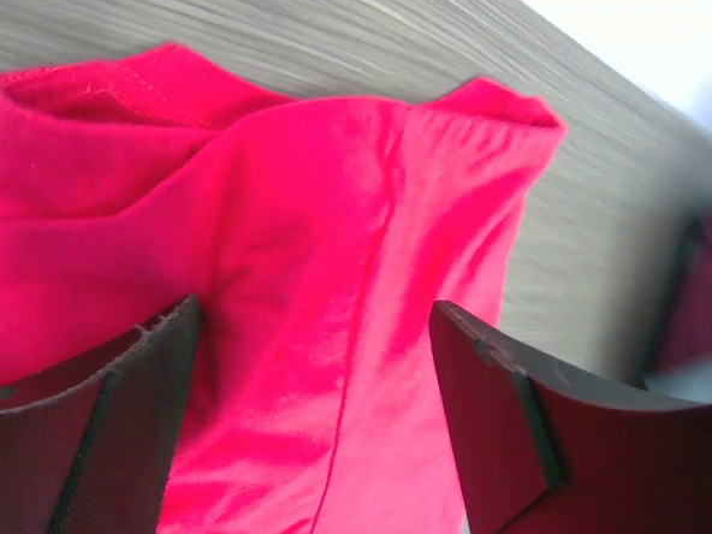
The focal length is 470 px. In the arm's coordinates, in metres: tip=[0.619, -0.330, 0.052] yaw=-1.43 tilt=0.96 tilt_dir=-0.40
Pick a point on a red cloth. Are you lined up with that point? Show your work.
Red cloth: at (147, 179)
Spot straight below the gripper: (295, 298)
Offset right in the image ~ -0.045 m
Offset up in the image ~ 0.039 m
Image right, in the arm's axes = (cos(yaw), sin(yaw)) = (cos(-1.43), sin(-1.43)) = (0.140, -0.990)
Image up, in the arm's axes = (-sin(yaw), cos(yaw)) = (0.990, 0.140)
Move = offset right * image right + offset up * image up = -0.045 * (0.140, -0.990) + 0.039 * (0.990, 0.140) = (0.032, 0.050) m
Goal = tip + move = (0.619, -0.330) + (0.032, 0.050) = (0.651, -0.280) m
Length of the move = sqrt(0.032**2 + 0.050**2) = 0.059 m
Lined up (within 0.02 m)? 0.059 >= 0.02, so no
